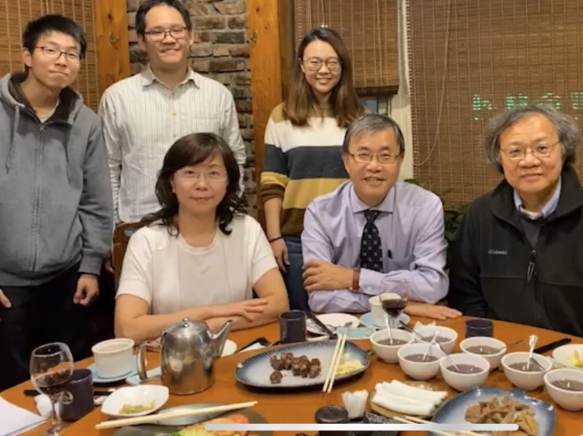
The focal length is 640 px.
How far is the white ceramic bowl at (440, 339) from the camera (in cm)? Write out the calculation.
Endpoints: (415, 325), (455, 345)
True span ~ 11.7 cm
Span in the image = sqrt((455 - 415)**2 + (345 - 325)**2) = 45 px
Depth = focal length * true span / span in the image = 640 * 11.7 / 45 = 166.4 cm
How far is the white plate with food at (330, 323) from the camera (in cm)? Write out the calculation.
Endpoints: (307, 324), (360, 322)
True span ~ 15.8 cm
Span in the image = sqrt((360 - 307)**2 + (324 - 322)**2) = 53 px
Depth = focal length * true span / span in the image = 640 * 15.8 / 53 = 190.8 cm
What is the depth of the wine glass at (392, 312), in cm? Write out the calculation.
Endpoints: (381, 294), (392, 344)
True span ~ 14.1 cm
Span in the image = sqrt((392 - 381)**2 + (344 - 294)**2) = 51 px
Depth = focal length * true span / span in the image = 640 * 14.1 / 51 = 176.9 cm
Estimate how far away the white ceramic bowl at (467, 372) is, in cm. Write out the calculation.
Endpoints: (440, 371), (489, 371)
True span ~ 11.2 cm
Span in the image = 489 - 440 = 49 px
Depth = focal length * true span / span in the image = 640 * 11.2 / 49 = 146.3 cm
